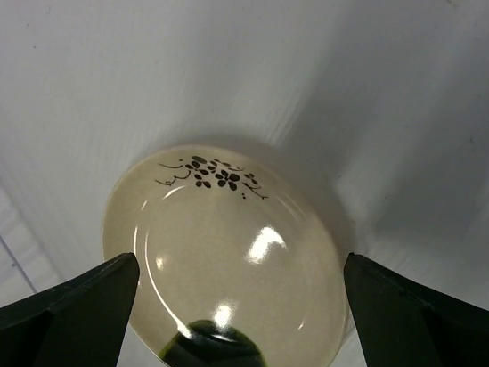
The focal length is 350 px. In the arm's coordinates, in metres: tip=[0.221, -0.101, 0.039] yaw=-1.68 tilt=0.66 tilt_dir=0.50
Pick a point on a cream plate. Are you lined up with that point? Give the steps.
Cream plate: at (240, 306)
Spot straight below the gripper: (269, 232)
Error right in the picture ≈ -0.017 m
Error up in the picture ≈ -0.049 m
Picture right, in the arm's axes = (cos(yaw), sin(yaw)) = (cos(-1.68), sin(-1.68)) = (-0.109, -0.994)
Picture up, in the arm's axes = (-sin(yaw), cos(yaw)) = (0.994, -0.109)
Move = error right · picture right + error up · picture up = -0.017 · (-0.109, -0.994) + (-0.049) · (0.994, -0.109) = (-0.047, 0.022) m
New position = tip + move = (0.221, -0.101) + (-0.047, 0.022) = (0.174, -0.079) m
Distance to move = √((-0.047)² + 0.022²) = 0.052 m
Lined up (within 0.02 m)? 0.052 ≥ 0.02, so no
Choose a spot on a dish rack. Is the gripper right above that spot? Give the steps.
Dish rack: at (4, 266)
Spot straight below the gripper: (269, 232)
Error right in the picture ≈ -0.248 m
Error up in the picture ≈ -0.072 m
Picture right, in the arm's axes = (cos(yaw), sin(yaw)) = (cos(-1.68), sin(-1.68)) = (-0.109, -0.994)
Picture up, in the arm's axes = (-sin(yaw), cos(yaw)) = (0.994, -0.109)
Move = error right · picture right + error up · picture up = -0.248 · (-0.109, -0.994) + (-0.072) · (0.994, -0.109) = (-0.045, 0.254) m
New position = tip + move = (0.221, -0.101) + (-0.045, 0.254) = (0.176, 0.153) m
Distance to move = √((-0.045)² + 0.254²) = 0.258 m
Lined up (within 0.02 m)? 0.258 ≥ 0.02, so no
